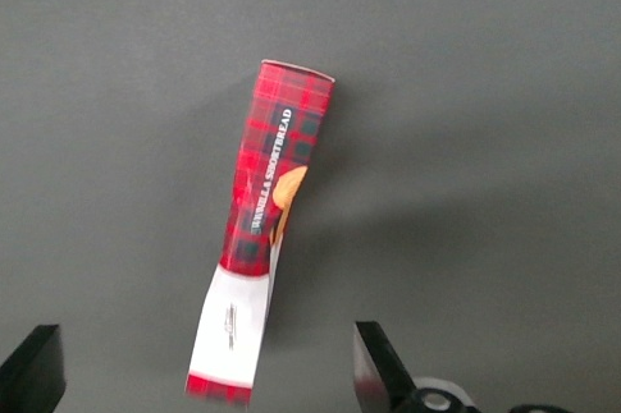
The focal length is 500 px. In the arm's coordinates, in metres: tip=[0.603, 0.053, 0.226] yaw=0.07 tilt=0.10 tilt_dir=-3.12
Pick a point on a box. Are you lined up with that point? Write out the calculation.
Box: at (270, 192)
Where the gripper would land: (239, 227)
Error right in the image ≈ 0.017 m
Error up in the image ≈ 0.020 m
Image right, in the arm's axes = (cos(yaw), sin(yaw)) = (cos(0.07), sin(0.07)) = (0.998, 0.070)
Image up, in the arm's axes = (-sin(yaw), cos(yaw)) = (-0.070, 0.998)
Move = error right × image right + error up × image up = 0.017 × (0.998, 0.070) + 0.020 × (-0.070, 0.998) = (0.016, 0.021) m
New position = tip + move = (0.603, 0.053) + (0.016, 0.021) = (0.619, 0.074) m
Length of the move = √(0.016² + 0.021²) = 0.026 m
Lined up (within 0.02 m)? 0.026 ≥ 0.02, so no
